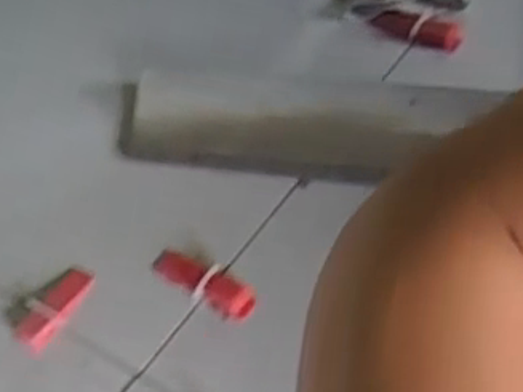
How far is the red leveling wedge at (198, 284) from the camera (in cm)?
71.9
